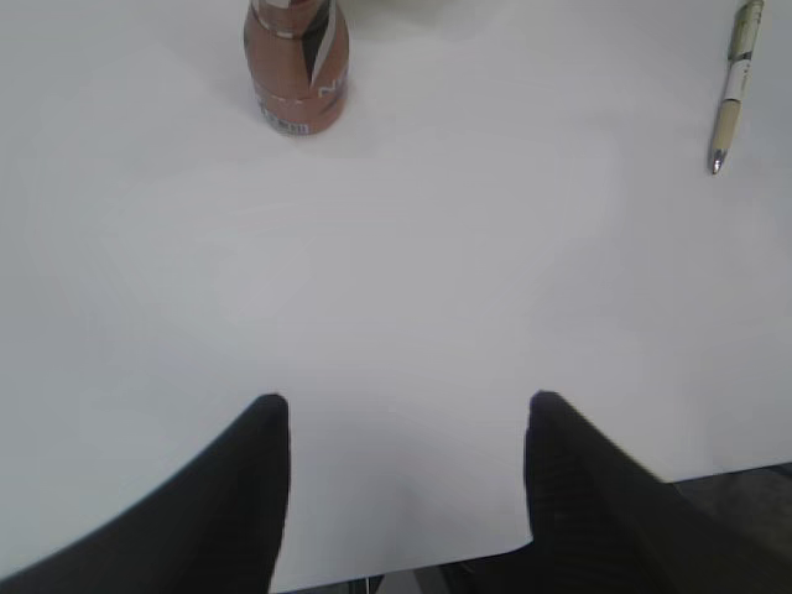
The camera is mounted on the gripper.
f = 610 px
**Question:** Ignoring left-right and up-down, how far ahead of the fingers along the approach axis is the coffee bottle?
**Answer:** 218 mm.

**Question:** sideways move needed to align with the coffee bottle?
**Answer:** 53 mm left.

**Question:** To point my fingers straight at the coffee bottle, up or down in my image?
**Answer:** Up.

